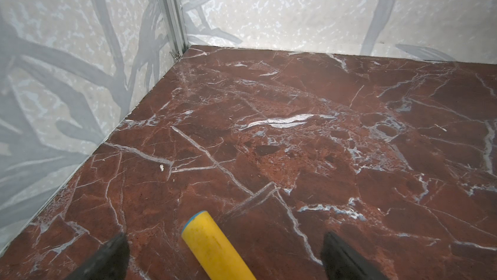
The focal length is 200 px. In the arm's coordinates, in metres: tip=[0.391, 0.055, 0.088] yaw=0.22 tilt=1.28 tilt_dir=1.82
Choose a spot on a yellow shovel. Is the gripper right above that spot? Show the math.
Yellow shovel: pixel (220, 264)
Going straight down, the gripper lands at: (231, 277)
Error right in the image ~ -0.007 m
Error up in the image ~ 0.007 m
Image right, in the arm's axes = (cos(yaw), sin(yaw)) = (cos(0.22), sin(0.22)) = (0.976, 0.218)
Image up, in the arm's axes = (-sin(yaw), cos(yaw)) = (-0.218, 0.976)
Move = error right * image right + error up * image up = -0.007 * (0.976, 0.218) + 0.007 * (-0.218, 0.976) = (-0.008, 0.005) m
Target = tip + move = (0.391, 0.055) + (-0.008, 0.005) = (0.383, 0.060) m
Distance to move = sqrt((-0.008)**2 + 0.005**2) = 0.009 m
Lined up (within 0.02 m)? 0.009 < 0.02, so yes
